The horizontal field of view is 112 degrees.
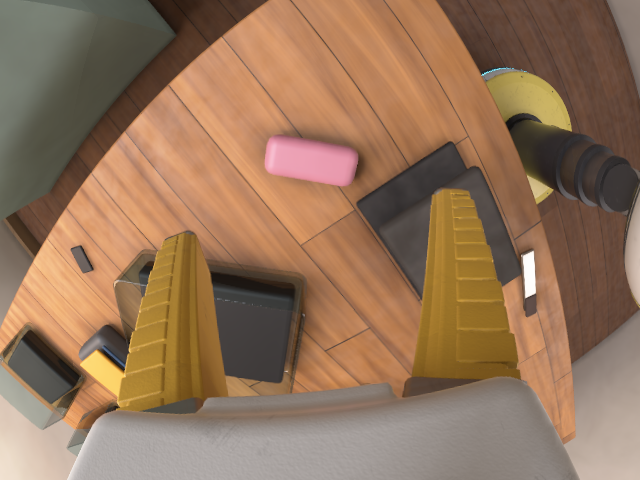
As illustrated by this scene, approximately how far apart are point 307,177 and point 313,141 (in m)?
0.04

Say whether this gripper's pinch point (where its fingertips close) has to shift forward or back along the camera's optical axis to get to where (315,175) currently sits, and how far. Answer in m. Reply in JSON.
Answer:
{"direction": "forward", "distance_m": 0.209}

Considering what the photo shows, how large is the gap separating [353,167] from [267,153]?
10.2 cm

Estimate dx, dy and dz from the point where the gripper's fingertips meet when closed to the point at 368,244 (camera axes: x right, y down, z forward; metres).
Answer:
(0.069, 0.010, 0.280)

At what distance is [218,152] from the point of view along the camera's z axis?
390mm

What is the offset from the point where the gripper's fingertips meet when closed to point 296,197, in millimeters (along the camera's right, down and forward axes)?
(-28, -51, 250)

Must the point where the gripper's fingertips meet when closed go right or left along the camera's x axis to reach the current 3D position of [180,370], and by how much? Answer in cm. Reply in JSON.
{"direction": "left", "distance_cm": 3.3}

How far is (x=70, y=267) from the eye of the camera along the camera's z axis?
0.47 meters

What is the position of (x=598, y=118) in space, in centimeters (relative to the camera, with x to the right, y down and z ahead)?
(123.7, -54.0, 101.6)

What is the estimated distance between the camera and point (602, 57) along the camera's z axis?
890 mm

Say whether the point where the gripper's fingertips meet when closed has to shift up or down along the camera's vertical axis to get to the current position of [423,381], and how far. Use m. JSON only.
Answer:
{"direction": "down", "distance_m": 0.031}

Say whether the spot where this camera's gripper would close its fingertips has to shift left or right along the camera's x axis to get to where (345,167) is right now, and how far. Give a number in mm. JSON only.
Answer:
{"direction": "right", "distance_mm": 32}

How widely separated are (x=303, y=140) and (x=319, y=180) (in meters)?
0.05

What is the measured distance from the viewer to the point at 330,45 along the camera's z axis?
1.097 ft

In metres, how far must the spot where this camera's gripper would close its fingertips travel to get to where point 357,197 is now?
0.26

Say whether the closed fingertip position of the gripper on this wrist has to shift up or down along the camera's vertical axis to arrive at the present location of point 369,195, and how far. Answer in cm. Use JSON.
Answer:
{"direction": "up", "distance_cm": 5.2}

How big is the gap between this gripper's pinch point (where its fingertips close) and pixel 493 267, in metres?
0.10

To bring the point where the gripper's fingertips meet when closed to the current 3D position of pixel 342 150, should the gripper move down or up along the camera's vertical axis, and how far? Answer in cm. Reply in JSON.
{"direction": "up", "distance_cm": 9.9}

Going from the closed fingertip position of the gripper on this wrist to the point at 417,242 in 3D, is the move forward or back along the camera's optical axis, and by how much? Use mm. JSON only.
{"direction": "forward", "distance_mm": 200}

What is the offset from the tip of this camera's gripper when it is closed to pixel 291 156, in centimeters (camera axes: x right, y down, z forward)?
(-3.0, -9.2, 19.8)
